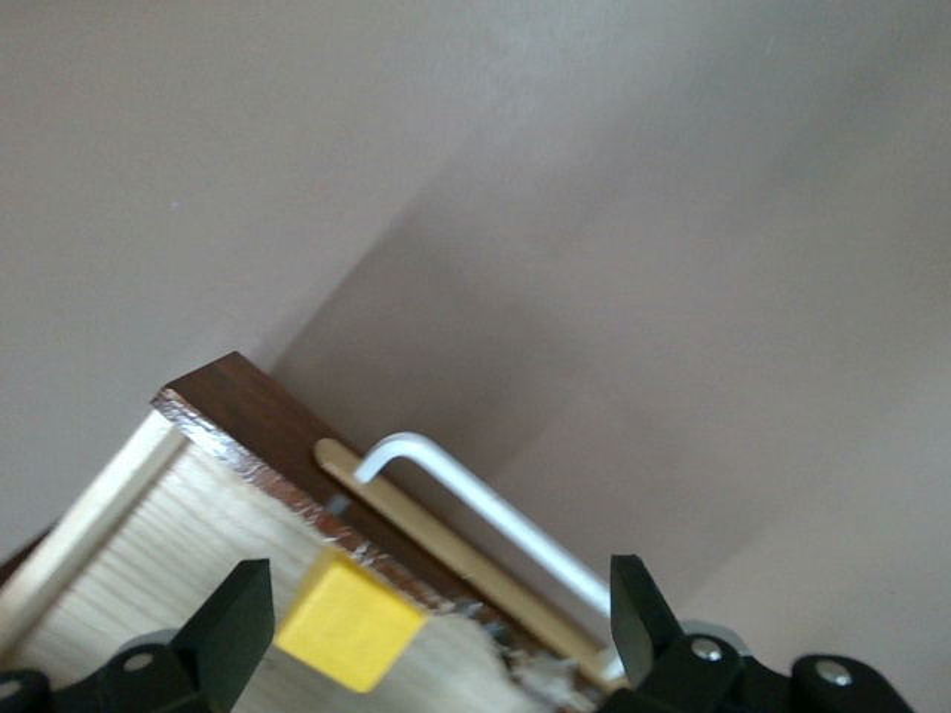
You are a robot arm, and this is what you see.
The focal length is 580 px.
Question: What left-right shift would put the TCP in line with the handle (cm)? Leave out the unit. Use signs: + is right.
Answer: 1.0

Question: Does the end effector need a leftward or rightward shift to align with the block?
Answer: left

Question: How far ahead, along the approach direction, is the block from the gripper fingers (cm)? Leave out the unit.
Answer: 6.9

